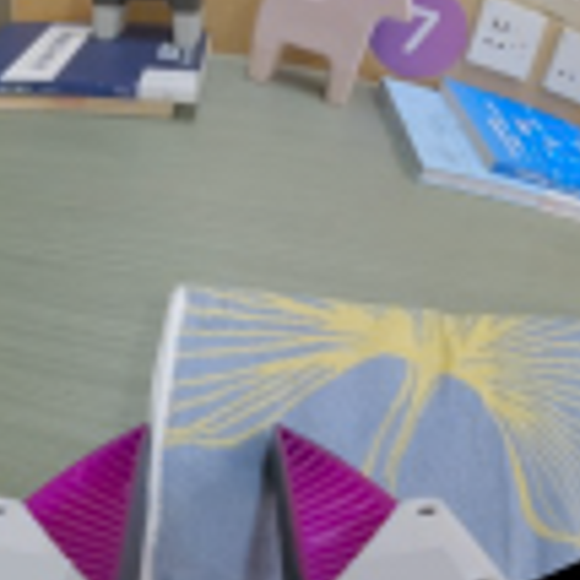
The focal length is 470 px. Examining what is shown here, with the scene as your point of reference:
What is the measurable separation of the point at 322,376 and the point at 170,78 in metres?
0.270

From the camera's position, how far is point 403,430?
8.76 inches

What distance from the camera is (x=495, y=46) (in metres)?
0.454

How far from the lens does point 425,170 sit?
1.229ft

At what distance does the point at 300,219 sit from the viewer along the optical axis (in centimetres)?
31.6

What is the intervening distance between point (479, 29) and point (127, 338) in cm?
48.0

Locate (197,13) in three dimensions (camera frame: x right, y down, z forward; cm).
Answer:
(-7.7, -25.5, 38.0)

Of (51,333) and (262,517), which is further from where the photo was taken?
(51,333)

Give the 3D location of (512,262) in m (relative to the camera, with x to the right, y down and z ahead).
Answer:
(0.174, -0.017, 0.339)

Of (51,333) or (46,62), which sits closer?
(51,333)

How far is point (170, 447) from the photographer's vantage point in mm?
191

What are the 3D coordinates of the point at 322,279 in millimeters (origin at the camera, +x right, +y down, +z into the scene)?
(20, -6, 285)

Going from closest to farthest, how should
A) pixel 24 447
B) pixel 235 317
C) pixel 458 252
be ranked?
1. pixel 24 447
2. pixel 235 317
3. pixel 458 252

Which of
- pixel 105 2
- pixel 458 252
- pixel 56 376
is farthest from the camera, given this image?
pixel 105 2

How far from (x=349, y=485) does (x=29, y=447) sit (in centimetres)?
14.2

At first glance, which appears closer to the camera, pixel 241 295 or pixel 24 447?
pixel 24 447

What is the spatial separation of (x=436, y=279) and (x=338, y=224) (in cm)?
7.6

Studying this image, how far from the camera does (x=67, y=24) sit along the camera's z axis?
16.73 inches

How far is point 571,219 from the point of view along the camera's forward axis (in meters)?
0.410

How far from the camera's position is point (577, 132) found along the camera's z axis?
50.7 cm

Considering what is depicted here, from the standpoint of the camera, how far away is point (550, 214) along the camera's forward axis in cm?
40.3

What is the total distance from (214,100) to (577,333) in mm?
357

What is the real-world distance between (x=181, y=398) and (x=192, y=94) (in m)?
0.252
